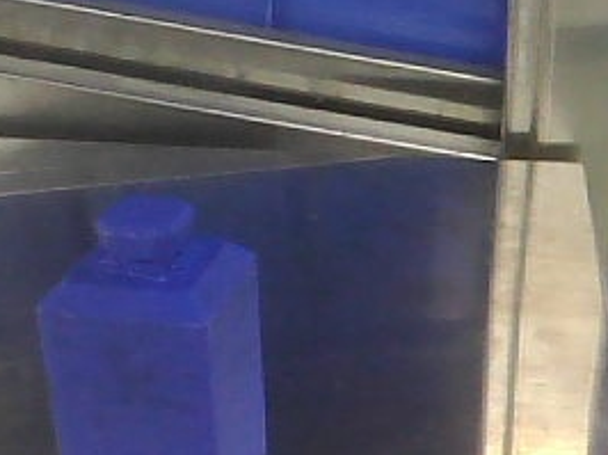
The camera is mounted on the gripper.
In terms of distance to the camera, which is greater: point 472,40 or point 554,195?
point 472,40
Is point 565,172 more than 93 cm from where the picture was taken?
no
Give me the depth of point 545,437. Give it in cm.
34.7
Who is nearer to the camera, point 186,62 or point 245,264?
point 245,264
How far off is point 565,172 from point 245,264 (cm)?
27.8
